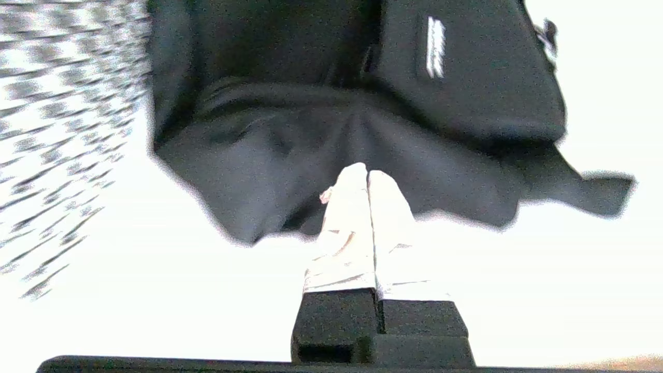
How far does the camera sit from point (567, 220)?
29.0 centimeters.
Work out how far point (304, 215) is from the camera's viewpoint.
26.6 centimeters.
Which is closer: point (314, 22), point (519, 352)?
Point (519, 352).
What's the camera depth reading for point (624, 295)?
27.2 centimeters.
How far off is point (238, 349) from whoever took this picture?
24.2 centimeters.
Checking: how far is point (304, 215) from point (624, 295)?
26.6 centimeters.
Give me the range from the camera to point (477, 143).
22.8 centimeters.
